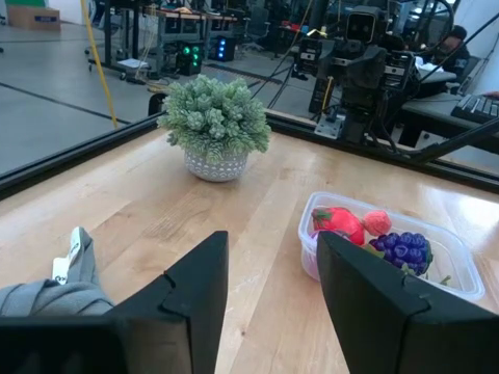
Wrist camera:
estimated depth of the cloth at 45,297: 9.4 inches
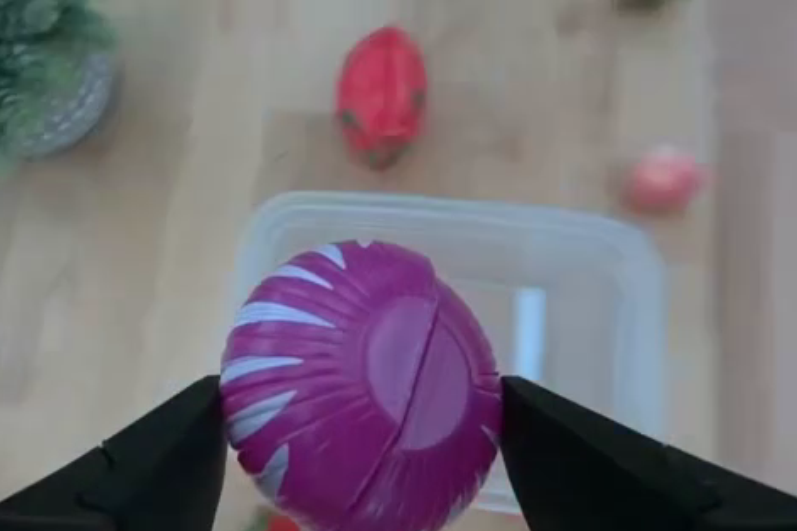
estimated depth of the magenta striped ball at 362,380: 3.4 inches
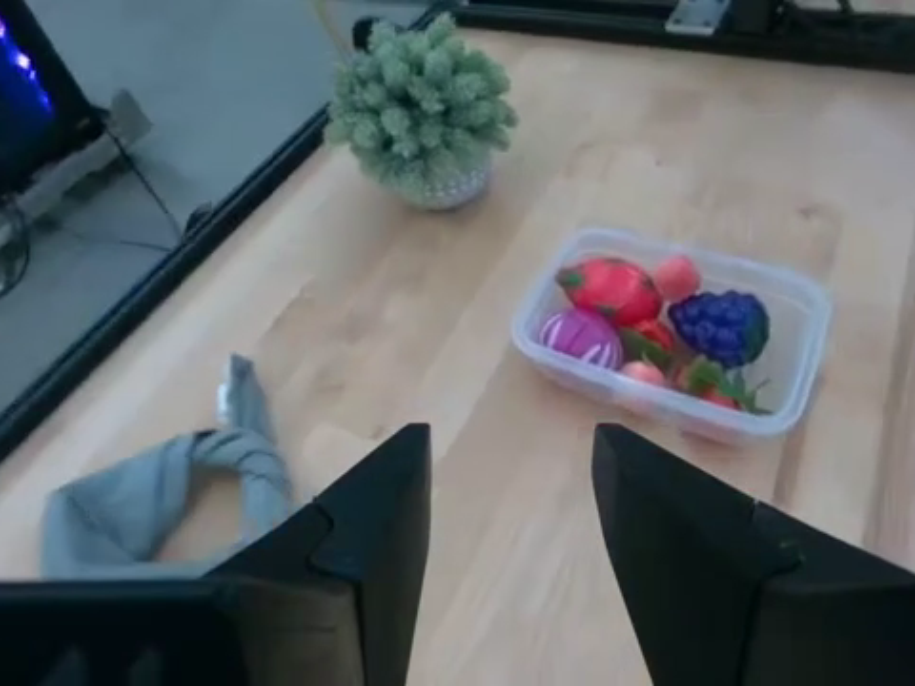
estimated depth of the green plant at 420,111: 18.2 inches
